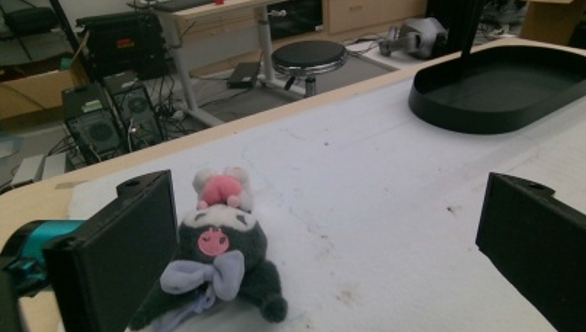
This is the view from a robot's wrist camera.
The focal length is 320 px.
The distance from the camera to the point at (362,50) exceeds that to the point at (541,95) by 2198 mm.
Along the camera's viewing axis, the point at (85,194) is 339 mm out.
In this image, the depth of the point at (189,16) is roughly 1231 mm.
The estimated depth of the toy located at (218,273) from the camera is 191 mm.
